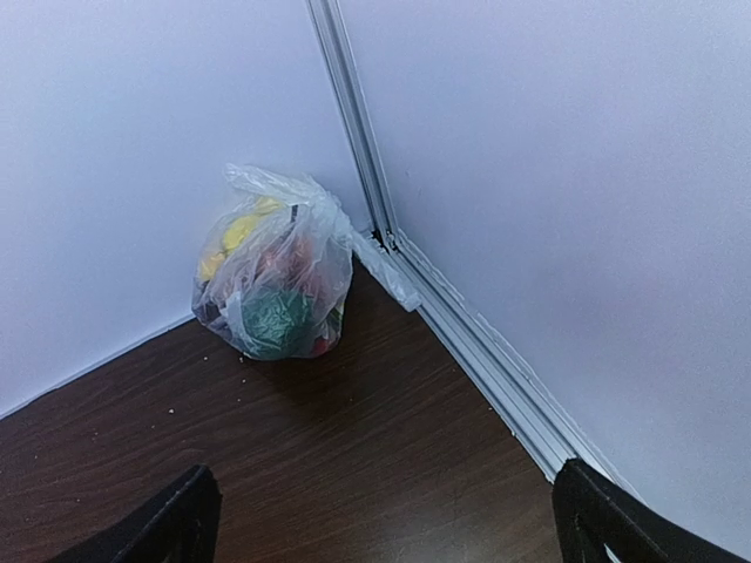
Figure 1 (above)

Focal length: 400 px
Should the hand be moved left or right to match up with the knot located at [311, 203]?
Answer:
Left
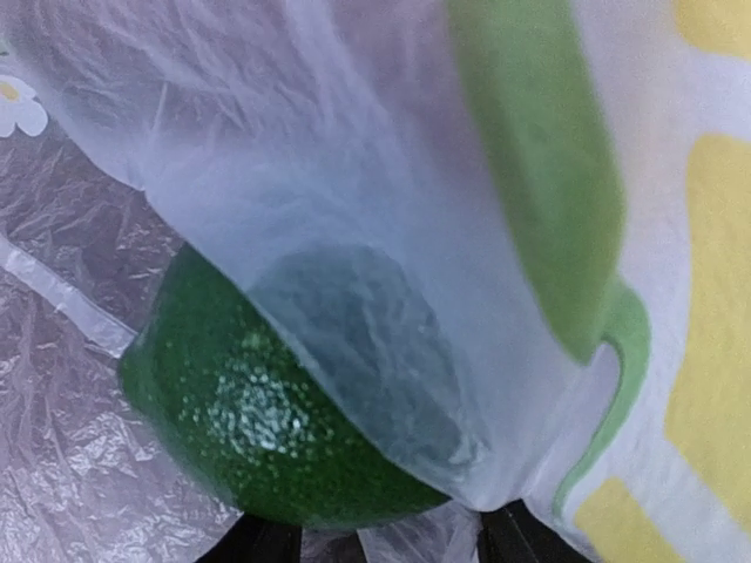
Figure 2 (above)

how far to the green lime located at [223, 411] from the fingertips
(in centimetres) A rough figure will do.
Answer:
5 centimetres
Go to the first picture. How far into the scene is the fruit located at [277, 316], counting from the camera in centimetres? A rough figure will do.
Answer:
35 centimetres
